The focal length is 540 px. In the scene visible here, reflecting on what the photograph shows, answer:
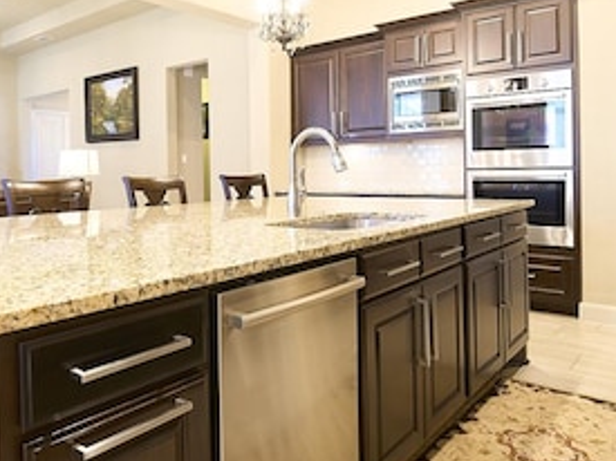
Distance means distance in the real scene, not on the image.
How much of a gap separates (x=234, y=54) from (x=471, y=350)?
174 inches

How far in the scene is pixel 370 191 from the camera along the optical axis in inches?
211

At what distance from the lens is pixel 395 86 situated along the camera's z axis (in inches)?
185

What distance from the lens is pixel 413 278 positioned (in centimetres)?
185

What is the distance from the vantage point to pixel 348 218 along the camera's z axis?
2.35 metres

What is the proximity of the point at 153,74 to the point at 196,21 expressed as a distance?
3.12 feet

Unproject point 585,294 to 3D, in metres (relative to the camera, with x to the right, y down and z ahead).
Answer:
(1.82, 0.40, 4.06)

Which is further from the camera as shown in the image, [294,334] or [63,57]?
[63,57]

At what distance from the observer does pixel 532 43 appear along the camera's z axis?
396cm

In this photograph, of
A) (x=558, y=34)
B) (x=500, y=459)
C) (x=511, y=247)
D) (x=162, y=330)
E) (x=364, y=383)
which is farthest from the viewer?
(x=558, y=34)

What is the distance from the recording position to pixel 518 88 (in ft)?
13.3

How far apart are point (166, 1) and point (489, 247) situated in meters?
3.23

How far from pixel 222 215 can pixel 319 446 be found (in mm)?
1078

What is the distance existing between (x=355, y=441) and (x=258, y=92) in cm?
431

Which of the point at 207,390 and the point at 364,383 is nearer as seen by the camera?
the point at 207,390

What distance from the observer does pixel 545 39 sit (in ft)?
12.8

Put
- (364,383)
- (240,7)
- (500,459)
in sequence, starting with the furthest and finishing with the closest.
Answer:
(240,7), (500,459), (364,383)

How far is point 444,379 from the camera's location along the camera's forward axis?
83.8 inches

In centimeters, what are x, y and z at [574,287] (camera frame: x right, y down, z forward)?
(175, 35, 405)

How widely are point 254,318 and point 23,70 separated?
9167 millimetres

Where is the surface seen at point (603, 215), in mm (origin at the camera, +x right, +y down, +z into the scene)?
(1885, -129, 3905)

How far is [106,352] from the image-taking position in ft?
2.90

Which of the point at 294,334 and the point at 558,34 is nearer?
the point at 294,334
